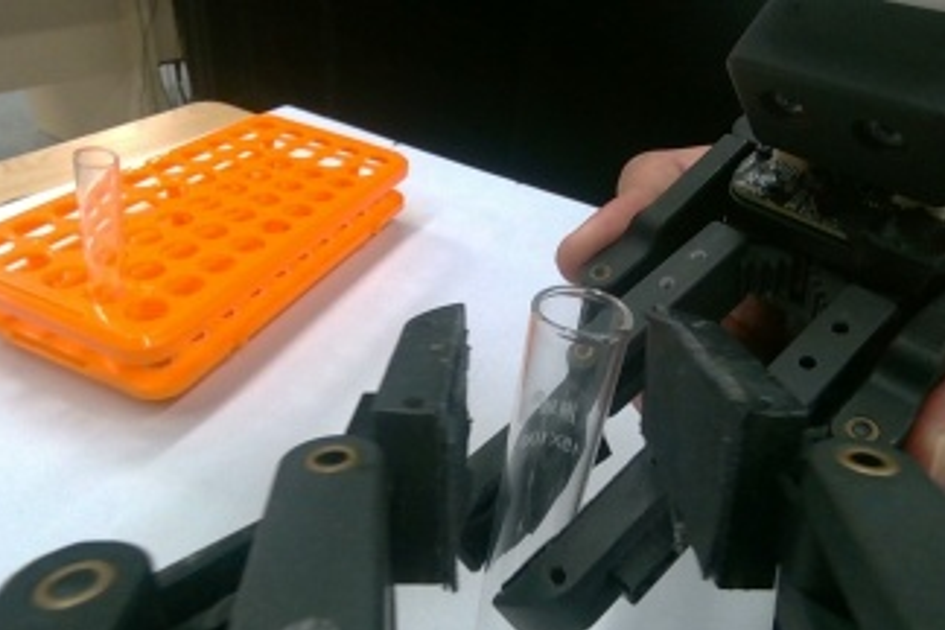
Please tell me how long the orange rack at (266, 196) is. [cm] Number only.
23.5
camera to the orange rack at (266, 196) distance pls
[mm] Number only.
367
